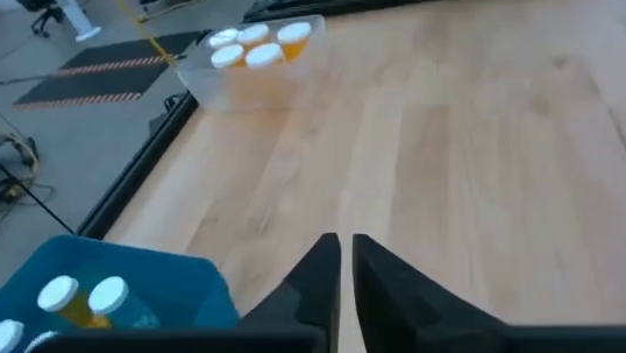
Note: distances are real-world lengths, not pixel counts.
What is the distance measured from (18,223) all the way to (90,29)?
9.750 feet

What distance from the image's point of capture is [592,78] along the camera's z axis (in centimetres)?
38.1

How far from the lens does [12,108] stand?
315.3 cm

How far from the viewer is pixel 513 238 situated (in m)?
0.279

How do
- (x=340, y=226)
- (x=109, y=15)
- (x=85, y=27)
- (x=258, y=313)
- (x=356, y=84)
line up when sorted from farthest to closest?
(x=109, y=15), (x=85, y=27), (x=356, y=84), (x=340, y=226), (x=258, y=313)

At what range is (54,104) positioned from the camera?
299.8 cm

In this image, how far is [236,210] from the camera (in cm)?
37.7

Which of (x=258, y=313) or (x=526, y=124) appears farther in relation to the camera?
(x=526, y=124)

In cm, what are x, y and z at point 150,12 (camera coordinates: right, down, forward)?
(-174.7, -176.5, 407.7)

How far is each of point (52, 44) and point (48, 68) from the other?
709mm

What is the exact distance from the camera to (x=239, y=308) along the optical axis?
0.296 metres

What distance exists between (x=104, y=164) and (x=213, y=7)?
2152 millimetres

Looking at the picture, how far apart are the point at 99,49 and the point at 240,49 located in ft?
12.809

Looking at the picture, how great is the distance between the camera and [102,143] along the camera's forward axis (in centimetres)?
231.5

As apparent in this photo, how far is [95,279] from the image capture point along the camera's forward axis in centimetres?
33.5

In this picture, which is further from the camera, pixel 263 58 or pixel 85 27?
pixel 85 27

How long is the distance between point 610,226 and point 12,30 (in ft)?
19.912

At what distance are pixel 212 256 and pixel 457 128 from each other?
0.882ft

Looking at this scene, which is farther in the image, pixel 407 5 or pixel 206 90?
pixel 407 5

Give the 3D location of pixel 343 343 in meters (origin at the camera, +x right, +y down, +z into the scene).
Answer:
(0.021, 0.115, 0.256)

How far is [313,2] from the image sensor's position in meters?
0.691

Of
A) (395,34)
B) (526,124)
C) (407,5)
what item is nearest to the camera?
(526,124)

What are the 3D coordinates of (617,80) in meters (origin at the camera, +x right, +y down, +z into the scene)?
(0.299, -0.094, 0.370)
